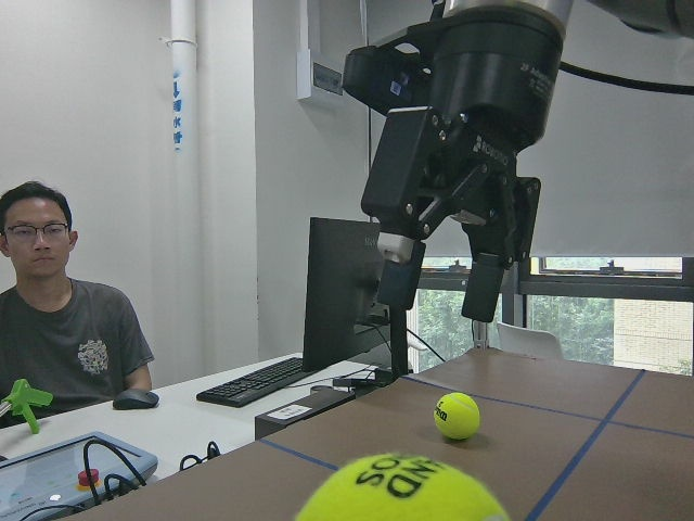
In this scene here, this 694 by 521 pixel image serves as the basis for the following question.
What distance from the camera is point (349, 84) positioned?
13.57 inches

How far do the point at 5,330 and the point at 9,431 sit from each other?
1.188 feet

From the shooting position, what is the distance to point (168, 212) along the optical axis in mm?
2613

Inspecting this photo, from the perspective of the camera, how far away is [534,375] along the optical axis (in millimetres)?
1102

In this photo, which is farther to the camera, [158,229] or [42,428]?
[158,229]

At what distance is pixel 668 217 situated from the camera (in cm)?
217.8

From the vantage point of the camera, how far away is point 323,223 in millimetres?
1041

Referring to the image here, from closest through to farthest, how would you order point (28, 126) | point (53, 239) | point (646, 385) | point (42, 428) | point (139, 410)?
point (646, 385)
point (42, 428)
point (139, 410)
point (53, 239)
point (28, 126)

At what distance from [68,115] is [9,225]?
1181 mm

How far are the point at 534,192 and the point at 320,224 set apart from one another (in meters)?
0.699

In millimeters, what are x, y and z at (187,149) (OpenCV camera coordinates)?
(-802, -569, 2525)

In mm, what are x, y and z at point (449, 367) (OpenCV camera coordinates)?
(238, 243, 1172)

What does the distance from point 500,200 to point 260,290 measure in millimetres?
2175

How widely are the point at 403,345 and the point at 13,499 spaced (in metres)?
0.795

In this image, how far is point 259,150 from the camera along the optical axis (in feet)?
7.969

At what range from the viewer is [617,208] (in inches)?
90.40

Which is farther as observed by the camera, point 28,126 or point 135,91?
point 135,91

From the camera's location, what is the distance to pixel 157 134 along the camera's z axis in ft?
8.439

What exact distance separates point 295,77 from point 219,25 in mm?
441

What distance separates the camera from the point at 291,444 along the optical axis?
742mm

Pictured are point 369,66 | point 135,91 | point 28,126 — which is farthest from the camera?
point 135,91

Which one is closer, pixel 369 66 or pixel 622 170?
pixel 369 66

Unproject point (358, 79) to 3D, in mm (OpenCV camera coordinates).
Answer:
(8, -124, 341)
